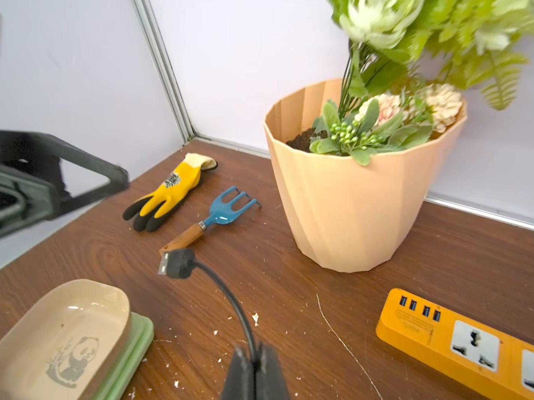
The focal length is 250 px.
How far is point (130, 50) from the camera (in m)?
0.61
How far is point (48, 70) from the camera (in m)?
0.51
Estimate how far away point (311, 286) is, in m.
0.34
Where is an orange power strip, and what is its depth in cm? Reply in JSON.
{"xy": [418, 329], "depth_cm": 25.1}
